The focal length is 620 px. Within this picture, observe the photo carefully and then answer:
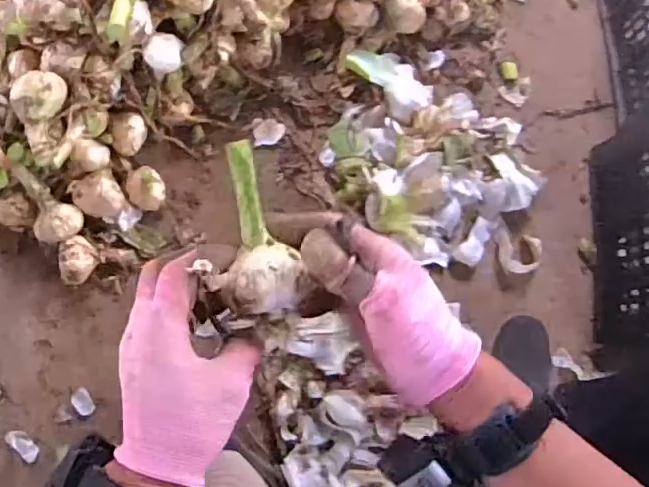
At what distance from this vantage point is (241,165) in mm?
356

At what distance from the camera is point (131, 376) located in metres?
0.32

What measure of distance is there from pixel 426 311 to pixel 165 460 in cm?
16.2

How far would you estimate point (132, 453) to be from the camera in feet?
1.04

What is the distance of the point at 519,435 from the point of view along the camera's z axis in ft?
1.10

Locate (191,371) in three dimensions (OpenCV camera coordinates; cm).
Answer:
(-6.9, 7.0, 31.9)

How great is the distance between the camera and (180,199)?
2.417 ft

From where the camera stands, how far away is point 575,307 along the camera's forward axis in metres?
0.76

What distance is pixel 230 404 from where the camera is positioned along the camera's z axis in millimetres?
330

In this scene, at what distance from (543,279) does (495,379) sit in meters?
0.46

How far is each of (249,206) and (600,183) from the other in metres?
0.58

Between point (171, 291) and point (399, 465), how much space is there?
0.17 metres

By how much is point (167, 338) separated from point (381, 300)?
11.6 cm

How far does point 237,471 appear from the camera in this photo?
61.4cm

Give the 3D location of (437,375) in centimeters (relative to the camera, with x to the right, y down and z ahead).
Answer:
(6.5, 7.5, 33.9)

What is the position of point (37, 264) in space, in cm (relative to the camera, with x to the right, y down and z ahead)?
(-35.3, 3.4, 70.5)

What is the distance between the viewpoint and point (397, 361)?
1.131ft
